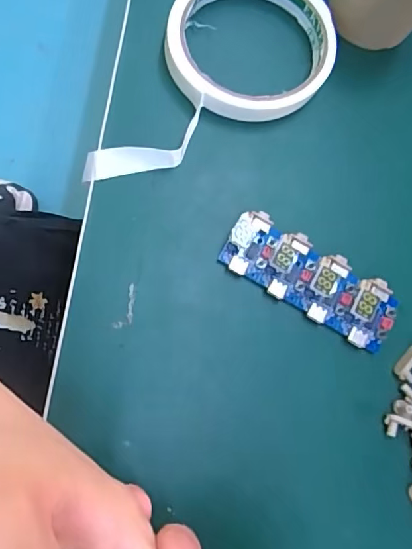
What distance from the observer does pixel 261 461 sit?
0.25 m

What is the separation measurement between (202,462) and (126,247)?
103mm

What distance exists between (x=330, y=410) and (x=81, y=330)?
12.2cm

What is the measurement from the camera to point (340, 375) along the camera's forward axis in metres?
0.26

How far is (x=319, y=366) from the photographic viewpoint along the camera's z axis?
262 millimetres

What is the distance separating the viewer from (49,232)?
0.48m

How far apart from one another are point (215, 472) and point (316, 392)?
0.06 metres

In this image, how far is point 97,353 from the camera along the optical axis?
0.24 metres

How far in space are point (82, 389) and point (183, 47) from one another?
18.0 cm

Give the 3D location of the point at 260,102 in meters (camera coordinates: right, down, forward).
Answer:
(0.027, -0.091, 0.262)

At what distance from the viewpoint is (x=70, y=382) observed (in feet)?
0.77

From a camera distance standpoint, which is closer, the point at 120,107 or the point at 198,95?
the point at 198,95

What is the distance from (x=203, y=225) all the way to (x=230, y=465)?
0.11 meters

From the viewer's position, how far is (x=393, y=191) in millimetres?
281

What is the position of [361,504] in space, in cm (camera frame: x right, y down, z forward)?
(6.5, 9.7, 25.0)

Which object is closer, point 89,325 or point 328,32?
point 89,325

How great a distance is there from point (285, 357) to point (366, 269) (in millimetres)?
62

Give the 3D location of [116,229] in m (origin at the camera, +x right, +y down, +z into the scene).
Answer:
(-0.046, -0.024, 0.249)

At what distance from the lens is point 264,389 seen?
255 mm

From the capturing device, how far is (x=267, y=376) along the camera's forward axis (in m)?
0.26

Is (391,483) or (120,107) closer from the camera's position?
(391,483)
